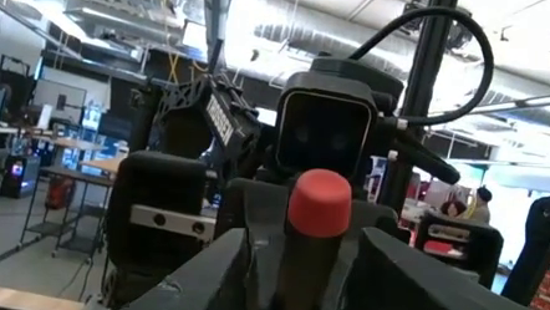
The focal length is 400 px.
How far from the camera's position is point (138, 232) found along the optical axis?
0.20 metres

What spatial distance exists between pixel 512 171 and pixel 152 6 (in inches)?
188.05

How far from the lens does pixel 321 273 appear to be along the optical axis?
0.337 ft

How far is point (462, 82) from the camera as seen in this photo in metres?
4.73

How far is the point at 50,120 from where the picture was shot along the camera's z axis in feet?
15.87

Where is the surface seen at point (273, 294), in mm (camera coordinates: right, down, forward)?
(-1, 43, 123)

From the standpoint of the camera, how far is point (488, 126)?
16.653ft

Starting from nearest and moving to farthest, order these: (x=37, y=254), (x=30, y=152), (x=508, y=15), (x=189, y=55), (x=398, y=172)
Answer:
(x=398, y=172)
(x=37, y=254)
(x=508, y=15)
(x=30, y=152)
(x=189, y=55)

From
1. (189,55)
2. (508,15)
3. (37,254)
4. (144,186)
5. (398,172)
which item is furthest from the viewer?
(189,55)

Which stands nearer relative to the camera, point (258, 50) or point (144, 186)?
point (144, 186)

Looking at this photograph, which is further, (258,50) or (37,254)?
(258,50)

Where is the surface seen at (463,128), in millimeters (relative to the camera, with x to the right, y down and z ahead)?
(2385, -327, 5132)

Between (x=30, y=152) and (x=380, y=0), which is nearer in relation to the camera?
(x=380, y=0)

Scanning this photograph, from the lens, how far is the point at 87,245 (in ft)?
11.69

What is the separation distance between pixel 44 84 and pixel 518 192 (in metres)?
5.97

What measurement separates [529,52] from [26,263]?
490.5cm

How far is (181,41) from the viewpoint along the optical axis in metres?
5.04

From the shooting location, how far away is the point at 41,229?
3585 mm

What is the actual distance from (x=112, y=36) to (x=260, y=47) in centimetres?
197.1

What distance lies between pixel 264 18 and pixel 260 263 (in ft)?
15.25

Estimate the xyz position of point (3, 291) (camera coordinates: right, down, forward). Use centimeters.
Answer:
(-48.7, 24.5, 69.9)

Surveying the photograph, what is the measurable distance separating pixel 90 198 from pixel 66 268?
886 mm

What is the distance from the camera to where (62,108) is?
492.1 cm
